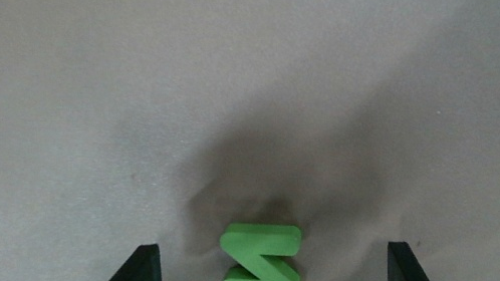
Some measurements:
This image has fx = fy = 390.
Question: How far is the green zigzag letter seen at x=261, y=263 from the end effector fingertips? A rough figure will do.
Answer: around 1 centimetre

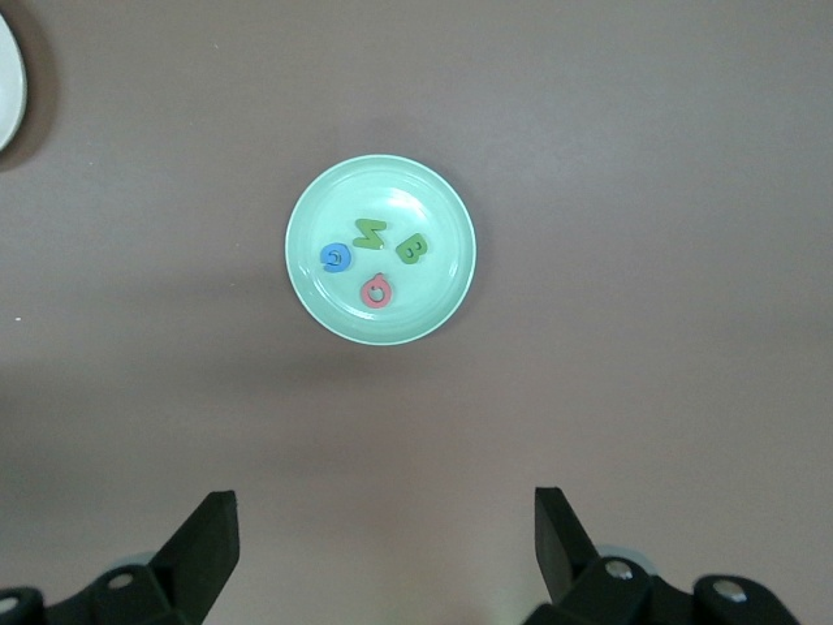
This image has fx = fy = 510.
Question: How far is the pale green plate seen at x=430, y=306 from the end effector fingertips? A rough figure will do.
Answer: around 39 centimetres

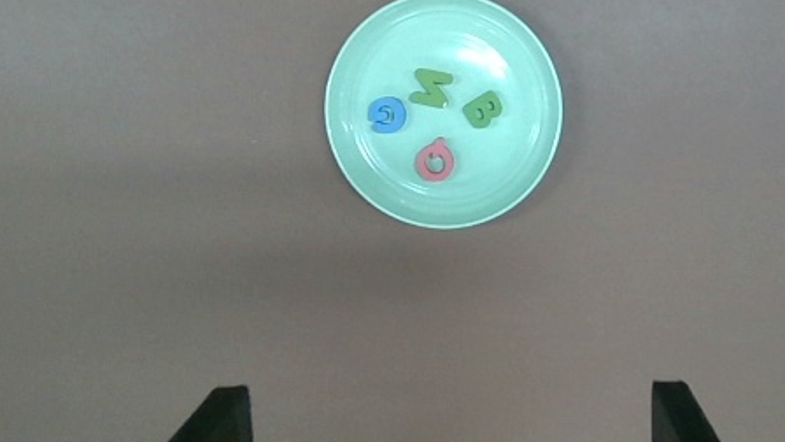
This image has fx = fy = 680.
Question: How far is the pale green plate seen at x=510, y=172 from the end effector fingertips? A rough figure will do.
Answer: around 43 centimetres

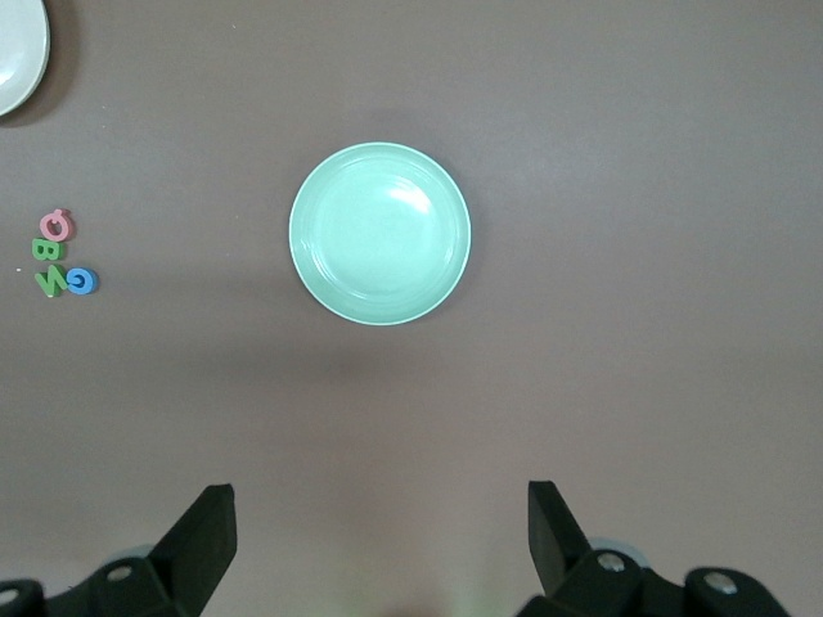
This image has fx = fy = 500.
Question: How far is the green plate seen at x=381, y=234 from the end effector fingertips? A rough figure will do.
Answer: around 43 centimetres

